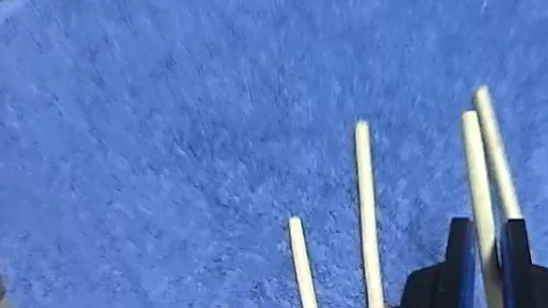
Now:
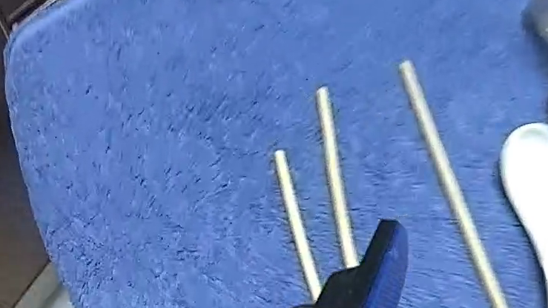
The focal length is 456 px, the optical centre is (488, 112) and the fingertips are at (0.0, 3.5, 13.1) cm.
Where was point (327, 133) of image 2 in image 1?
[364, 189]
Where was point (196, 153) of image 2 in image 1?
[182, 208]
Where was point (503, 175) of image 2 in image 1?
out of view
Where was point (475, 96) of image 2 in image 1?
out of view
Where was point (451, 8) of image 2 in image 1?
[544, 12]
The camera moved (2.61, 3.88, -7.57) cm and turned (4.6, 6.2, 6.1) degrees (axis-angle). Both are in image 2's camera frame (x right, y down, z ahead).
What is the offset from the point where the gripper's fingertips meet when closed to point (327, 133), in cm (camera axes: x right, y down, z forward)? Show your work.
In image 1: (364, 189)
Lens distortion: small
Corrected for the turn = (364, 189) rotated by (-4.6, -6.2, -6.1) degrees = (318, 247)
Parallax in y = 247 - 133 = 114 px
Pixels from centre = 247 - 112 = 135 px
Depth = (focal length · move down - pixels from centre · move ahead) / parallax = (456 · 3.88 - 135 · (-7.57)) / 114 = (1769.28 - (-1021.95)) / 114 = 2791.23 / 114 = 24.5 cm
Right of the camera ≈ -9.1 cm
Down from the camera ≈ 1.2 cm
Offset = (right, down, depth) - fingertips = (-9.1, 1.2, 24.5) - (0.0, 3.5, 13.1) = (-9.1, -2.3, 11.4) cm
Is that point where the fingertips would close? no
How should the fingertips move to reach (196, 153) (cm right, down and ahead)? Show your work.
In image 1: (182, 208)
Lens distortion: too large to triangulate
Estimated depth ≈ 20.1 cm
Right of the camera ≈ -15.2 cm
Down from the camera ≈ 2.2 cm
Offset = (right, down, depth) - fingertips = (-15.2, 2.2, 20.1) - (0.0, 3.5, 13.1) = (-15.2, -1.3, 7.0) cm
Is that point where the fingertips would close? no
